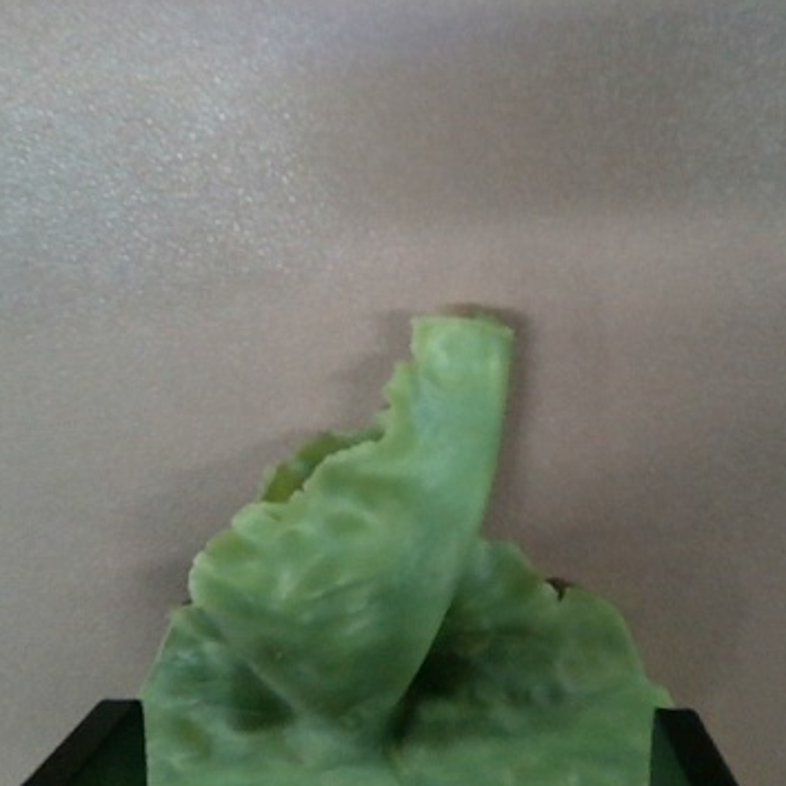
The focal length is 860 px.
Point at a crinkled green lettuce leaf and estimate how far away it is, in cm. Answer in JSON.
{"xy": [398, 731], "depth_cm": 15.7}
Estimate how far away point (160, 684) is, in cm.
15.6
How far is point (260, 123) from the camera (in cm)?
13.9
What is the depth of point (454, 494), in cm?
14.2
